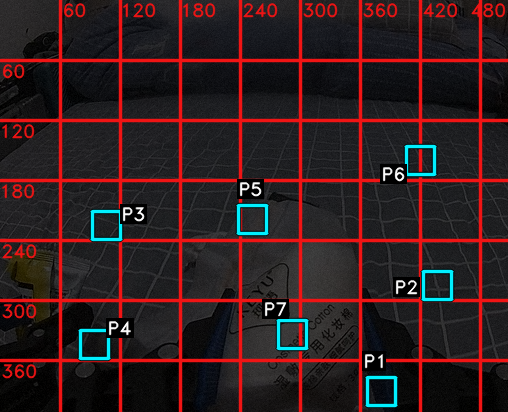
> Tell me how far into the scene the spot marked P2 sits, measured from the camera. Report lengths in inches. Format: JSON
{"answer_in": 9.5}
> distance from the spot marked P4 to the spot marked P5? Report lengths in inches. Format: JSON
{"answer_in": 8.3}
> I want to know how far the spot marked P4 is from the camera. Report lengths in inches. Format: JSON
{"answer_in": 8.8}
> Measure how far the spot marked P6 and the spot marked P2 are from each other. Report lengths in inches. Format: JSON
{"answer_in": 10.9}
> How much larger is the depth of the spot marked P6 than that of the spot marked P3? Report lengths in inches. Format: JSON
{"answer_in": 2.8}
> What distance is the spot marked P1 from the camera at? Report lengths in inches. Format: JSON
{"answer_in": 2.4}
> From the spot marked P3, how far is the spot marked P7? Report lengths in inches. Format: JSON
{"answer_in": 14.2}
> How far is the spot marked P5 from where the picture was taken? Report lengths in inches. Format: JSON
{"answer_in": 5.5}
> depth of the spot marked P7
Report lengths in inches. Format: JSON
{"answer_in": 3.3}
